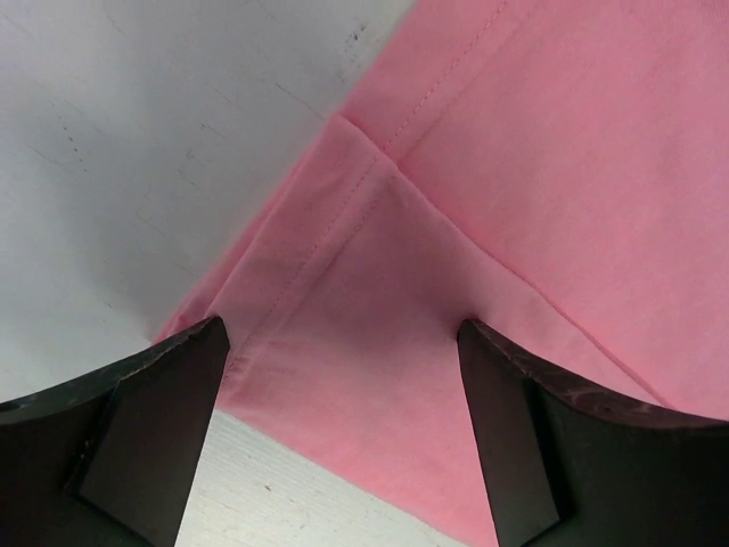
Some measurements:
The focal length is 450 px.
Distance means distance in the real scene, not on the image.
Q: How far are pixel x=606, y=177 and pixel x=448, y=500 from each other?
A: 0.147 meters
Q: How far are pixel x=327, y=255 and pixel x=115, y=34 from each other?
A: 0.081 meters
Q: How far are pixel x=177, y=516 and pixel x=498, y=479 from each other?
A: 0.082 meters
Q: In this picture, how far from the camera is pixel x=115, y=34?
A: 0.113 meters
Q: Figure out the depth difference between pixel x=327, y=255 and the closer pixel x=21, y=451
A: 0.079 meters
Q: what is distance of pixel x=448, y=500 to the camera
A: 0.196 meters
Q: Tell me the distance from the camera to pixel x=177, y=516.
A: 0.114 meters
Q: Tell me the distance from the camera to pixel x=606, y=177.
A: 0.131 meters
